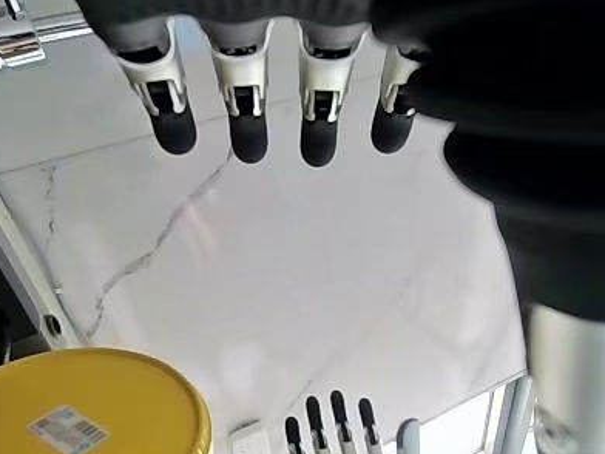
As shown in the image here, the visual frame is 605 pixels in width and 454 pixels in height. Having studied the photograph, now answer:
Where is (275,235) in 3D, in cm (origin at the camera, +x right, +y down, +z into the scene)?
(-4.6, 1.4, 75.7)

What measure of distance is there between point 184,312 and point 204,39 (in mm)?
390

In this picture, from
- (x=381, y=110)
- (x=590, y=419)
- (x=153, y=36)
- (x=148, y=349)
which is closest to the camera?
(x=590, y=419)

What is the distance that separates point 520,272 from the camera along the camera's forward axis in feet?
0.247

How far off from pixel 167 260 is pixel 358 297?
363mm

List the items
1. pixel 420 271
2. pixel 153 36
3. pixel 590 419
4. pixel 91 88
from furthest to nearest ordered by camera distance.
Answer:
pixel 420 271
pixel 91 88
pixel 153 36
pixel 590 419

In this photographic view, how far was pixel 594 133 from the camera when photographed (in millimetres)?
55

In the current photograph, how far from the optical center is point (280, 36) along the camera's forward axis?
0.640 metres

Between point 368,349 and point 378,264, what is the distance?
201 mm

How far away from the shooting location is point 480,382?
1.191 m

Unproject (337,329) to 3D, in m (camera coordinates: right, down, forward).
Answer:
(0.062, 0.195, 0.895)

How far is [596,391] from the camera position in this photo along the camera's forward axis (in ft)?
0.247

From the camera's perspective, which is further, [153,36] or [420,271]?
[420,271]

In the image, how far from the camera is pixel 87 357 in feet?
1.260

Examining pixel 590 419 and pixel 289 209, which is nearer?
pixel 590 419

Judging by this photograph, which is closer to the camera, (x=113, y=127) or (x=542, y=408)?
(x=542, y=408)

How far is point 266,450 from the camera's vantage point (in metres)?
0.921

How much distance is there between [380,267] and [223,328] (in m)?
0.305

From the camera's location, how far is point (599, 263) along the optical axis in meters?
0.064

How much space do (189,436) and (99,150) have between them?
40.6cm

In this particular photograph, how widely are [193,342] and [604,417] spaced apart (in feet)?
2.458

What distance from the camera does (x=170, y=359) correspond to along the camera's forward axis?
768 millimetres

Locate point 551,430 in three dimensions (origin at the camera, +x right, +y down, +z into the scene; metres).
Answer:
(0.047, 0.038, 0.086)
